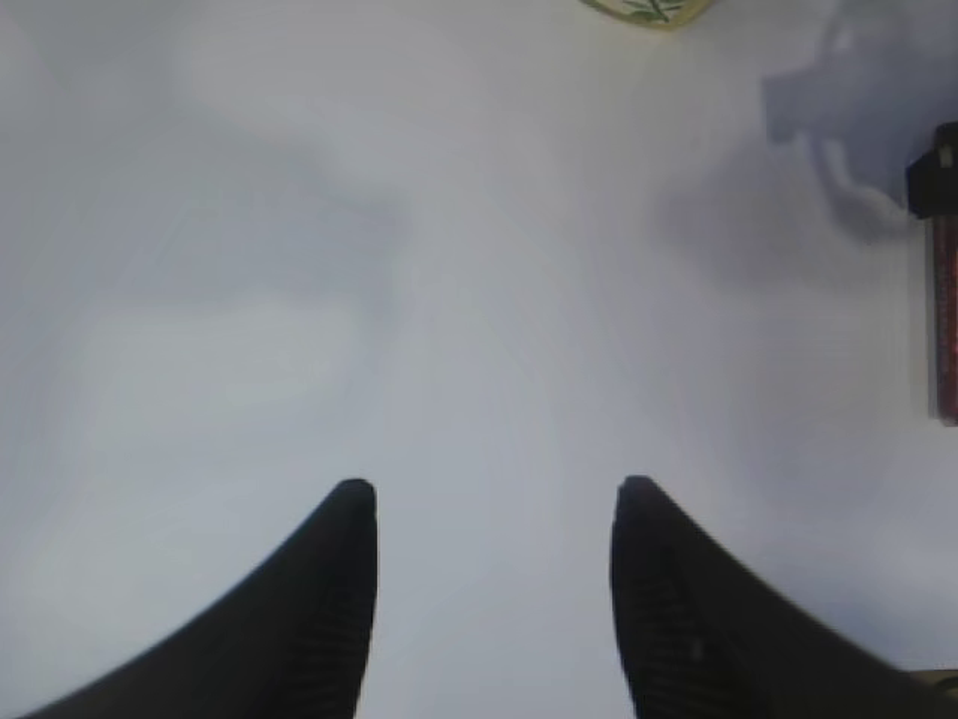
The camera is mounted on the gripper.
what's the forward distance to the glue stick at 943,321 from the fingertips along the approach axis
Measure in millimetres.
203 mm in the pointing direction.

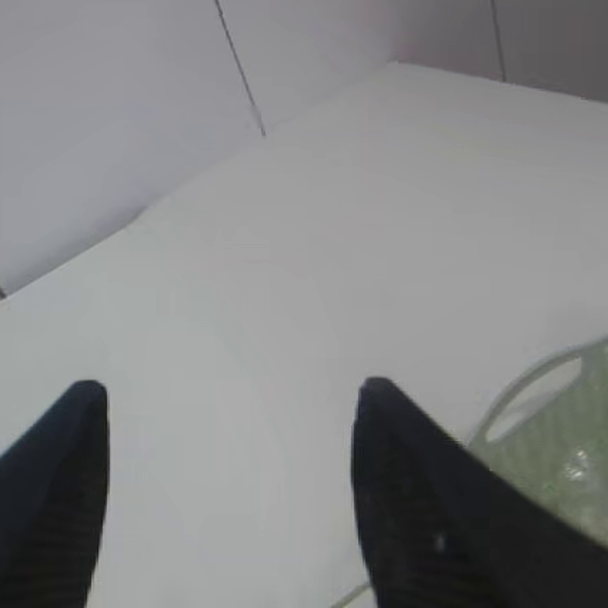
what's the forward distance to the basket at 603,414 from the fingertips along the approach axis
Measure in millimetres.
227 mm in the pointing direction.

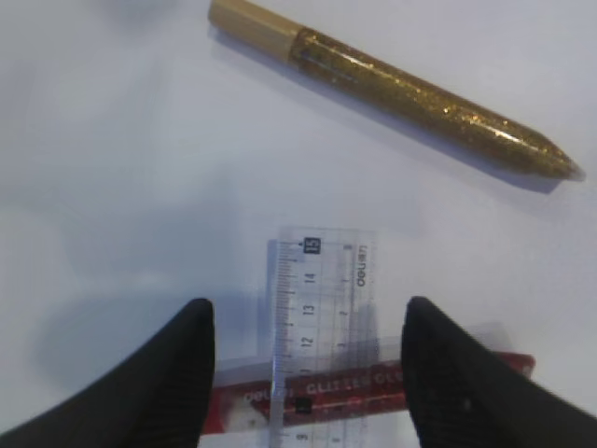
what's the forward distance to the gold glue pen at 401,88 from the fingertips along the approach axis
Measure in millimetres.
52 mm in the pointing direction.

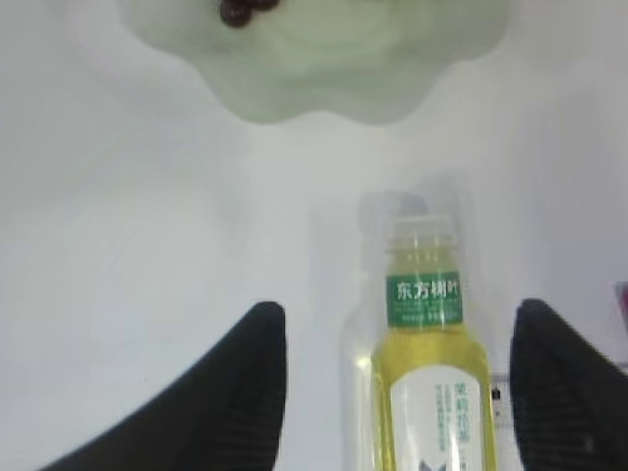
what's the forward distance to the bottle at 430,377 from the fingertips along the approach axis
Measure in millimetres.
147 mm in the pointing direction.

